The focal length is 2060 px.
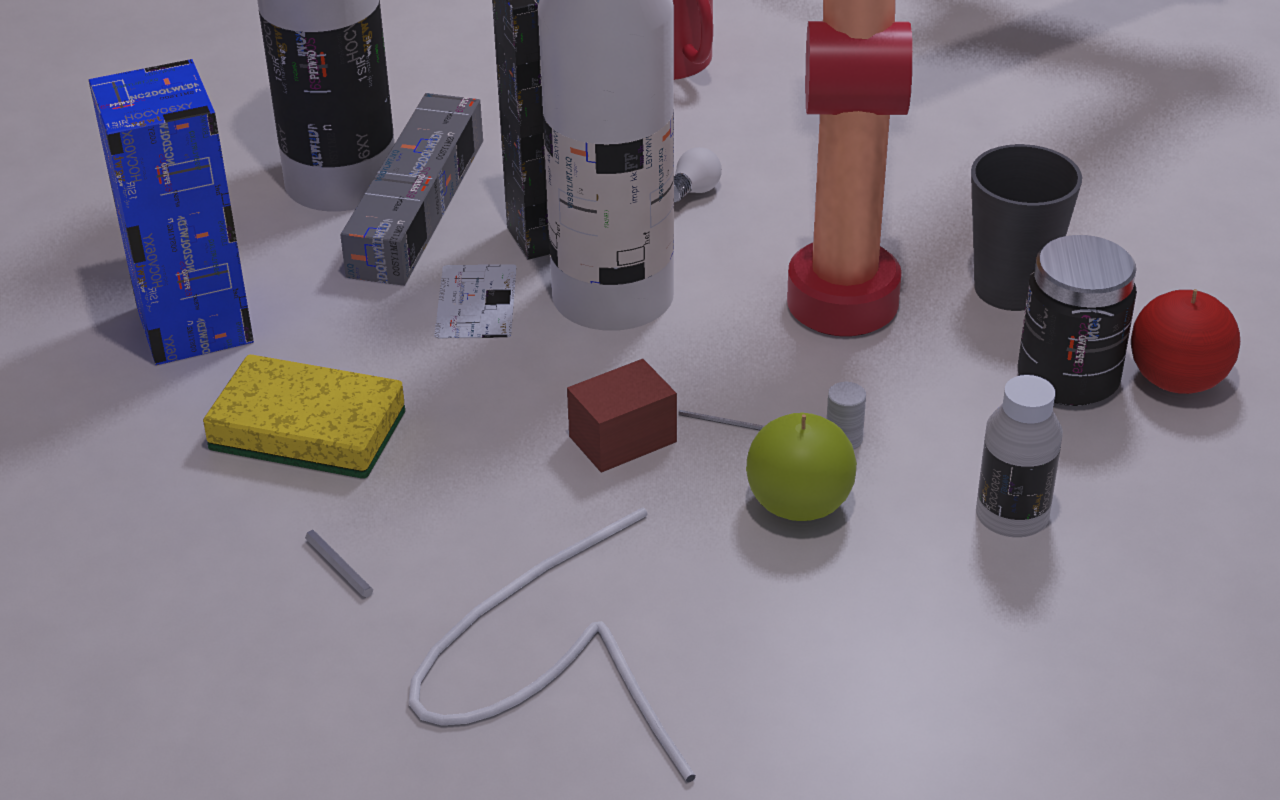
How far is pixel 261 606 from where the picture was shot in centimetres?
124.4

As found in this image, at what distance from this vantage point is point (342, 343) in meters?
1.441

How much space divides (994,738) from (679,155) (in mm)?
623

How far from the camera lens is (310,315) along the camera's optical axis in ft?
4.809

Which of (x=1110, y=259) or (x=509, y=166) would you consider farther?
(x=509, y=166)

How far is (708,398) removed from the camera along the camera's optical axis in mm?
1390

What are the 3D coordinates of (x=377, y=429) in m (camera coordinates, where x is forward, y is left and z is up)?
(1.334, 0.170, -0.019)

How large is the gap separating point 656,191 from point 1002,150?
0.252m

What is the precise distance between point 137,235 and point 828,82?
0.464 metres

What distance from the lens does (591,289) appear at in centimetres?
142.8

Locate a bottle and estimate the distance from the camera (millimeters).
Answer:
[1020, 459], 1241 millimeters

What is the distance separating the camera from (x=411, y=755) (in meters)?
1.153

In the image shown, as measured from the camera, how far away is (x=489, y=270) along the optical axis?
1503 millimetres

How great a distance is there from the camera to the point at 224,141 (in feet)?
5.390

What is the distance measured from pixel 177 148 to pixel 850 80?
1.429ft

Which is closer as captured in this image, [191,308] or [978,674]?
[978,674]

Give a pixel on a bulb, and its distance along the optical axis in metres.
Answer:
(696,172), 1.553 metres

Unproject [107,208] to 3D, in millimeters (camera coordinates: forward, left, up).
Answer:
(1572, 407, 147)

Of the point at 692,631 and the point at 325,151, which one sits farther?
the point at 325,151
